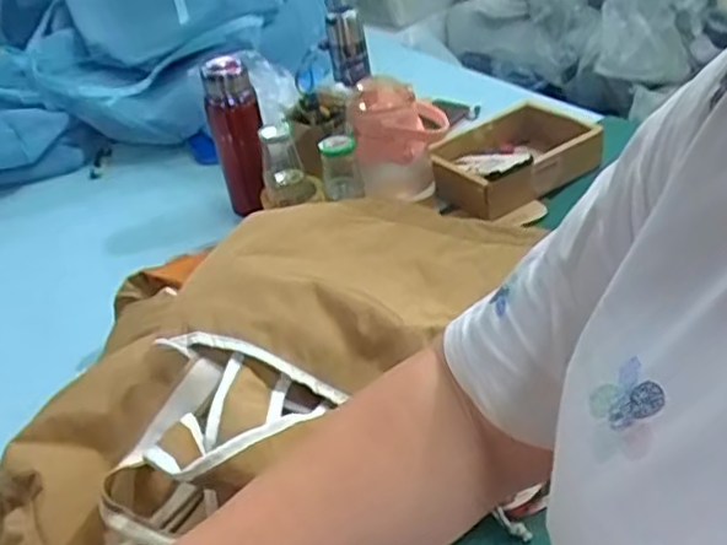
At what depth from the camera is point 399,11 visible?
2614 mm

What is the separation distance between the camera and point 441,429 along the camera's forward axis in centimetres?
37.9

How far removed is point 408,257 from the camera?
2.689ft

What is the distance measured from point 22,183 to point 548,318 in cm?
120.1

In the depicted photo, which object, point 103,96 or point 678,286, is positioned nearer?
point 678,286

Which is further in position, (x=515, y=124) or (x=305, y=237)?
(x=515, y=124)

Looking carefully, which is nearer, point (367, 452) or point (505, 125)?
point (367, 452)

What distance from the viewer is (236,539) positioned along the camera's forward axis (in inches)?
13.68

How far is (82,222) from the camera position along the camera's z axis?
48.84 inches

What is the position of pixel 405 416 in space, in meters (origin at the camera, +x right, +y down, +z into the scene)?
(0.022, 0.074, 0.381)

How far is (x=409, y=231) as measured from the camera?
0.894 meters

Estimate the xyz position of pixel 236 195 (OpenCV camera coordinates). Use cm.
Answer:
(-20.9, -12.6, 121.8)

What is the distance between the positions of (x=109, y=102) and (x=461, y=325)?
1165 millimetres

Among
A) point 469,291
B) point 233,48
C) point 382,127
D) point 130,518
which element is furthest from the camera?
point 233,48

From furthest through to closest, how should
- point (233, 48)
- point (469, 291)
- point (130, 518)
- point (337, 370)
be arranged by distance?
1. point (233, 48)
2. point (469, 291)
3. point (337, 370)
4. point (130, 518)

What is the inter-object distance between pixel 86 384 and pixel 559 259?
0.550 metres

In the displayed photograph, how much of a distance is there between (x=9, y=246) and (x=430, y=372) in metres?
1.044

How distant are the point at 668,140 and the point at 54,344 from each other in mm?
1245

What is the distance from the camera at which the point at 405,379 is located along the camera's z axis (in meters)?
0.400

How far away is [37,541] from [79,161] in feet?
2.893

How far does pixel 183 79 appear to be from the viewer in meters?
1.373

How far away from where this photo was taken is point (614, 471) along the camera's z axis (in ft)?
0.834

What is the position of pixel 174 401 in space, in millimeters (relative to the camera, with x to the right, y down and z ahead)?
(-166, 114, 654)
